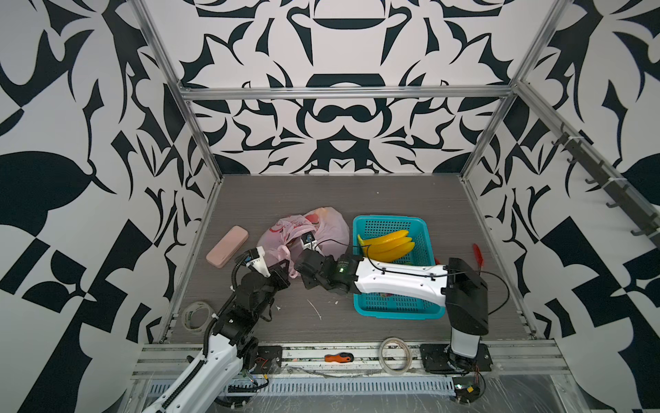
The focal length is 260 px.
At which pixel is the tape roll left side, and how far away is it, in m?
(191, 307), 0.814 m
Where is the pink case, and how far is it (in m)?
(220, 254), 0.944 m
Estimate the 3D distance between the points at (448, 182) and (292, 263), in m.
0.918
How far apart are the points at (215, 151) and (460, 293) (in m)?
1.117
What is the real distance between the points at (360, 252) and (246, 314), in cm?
44.0
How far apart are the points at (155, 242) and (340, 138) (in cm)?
77.8
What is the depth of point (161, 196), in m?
0.875
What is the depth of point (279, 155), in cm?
120.0
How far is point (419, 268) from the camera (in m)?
0.508
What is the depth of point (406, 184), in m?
1.229
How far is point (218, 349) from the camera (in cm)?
55.3
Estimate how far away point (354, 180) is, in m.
1.297
